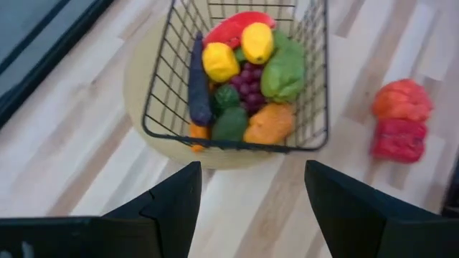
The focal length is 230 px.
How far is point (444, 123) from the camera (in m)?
0.377
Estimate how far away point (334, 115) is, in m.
0.396
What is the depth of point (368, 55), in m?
0.427
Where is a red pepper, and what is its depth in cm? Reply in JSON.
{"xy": [400, 133], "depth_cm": 31.2}
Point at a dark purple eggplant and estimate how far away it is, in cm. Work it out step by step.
Pixel: (198, 82)
Edge pixels: (188, 80), (207, 78)
Span in the image = √((207 − 188)² + (80 − 78)²) = 19 px
True span ≈ 2.9 cm
Distance = focal length × true span ÷ span in the image = 230 × 2.9 ÷ 19 = 35.1 cm
